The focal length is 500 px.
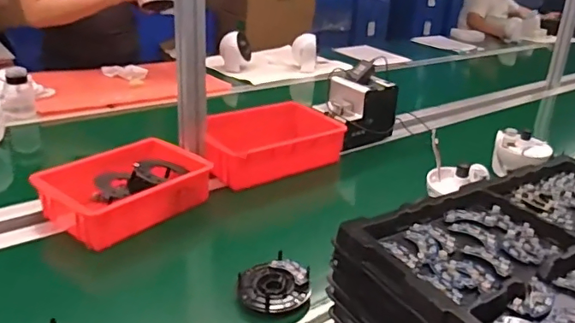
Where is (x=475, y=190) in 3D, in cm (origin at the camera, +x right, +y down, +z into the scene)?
(27.6, 4.2, 71.5)

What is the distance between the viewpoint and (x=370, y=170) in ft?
4.187

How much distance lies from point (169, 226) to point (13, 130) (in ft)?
1.813

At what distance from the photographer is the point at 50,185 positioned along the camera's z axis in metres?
0.858

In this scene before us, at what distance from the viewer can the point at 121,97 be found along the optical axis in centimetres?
144.6

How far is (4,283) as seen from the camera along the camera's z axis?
866 millimetres

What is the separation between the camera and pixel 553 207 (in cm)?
70.3

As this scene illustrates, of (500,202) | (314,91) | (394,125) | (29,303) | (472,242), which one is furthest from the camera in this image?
(314,91)

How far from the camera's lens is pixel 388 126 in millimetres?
1227

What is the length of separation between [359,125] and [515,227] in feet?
1.885

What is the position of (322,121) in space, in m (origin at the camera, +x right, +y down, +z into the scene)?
(0.080, -0.091, 1.128)

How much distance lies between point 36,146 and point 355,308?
40.22 inches

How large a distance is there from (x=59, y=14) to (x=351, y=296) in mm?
1303

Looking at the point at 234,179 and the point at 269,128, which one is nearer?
the point at 234,179

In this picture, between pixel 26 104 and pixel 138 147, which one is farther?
pixel 26 104

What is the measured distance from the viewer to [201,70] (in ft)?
3.053

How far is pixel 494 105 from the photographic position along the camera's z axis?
154.8 centimetres

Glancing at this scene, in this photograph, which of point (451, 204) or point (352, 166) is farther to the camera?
point (352, 166)

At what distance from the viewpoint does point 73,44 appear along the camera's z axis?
160.9 centimetres

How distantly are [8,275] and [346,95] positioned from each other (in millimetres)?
763

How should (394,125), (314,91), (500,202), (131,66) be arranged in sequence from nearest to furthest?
(500,202) → (394,125) → (131,66) → (314,91)

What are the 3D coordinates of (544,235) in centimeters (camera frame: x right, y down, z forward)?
(33.3, 9.6, 62.4)

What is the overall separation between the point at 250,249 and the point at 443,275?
0.594 metres
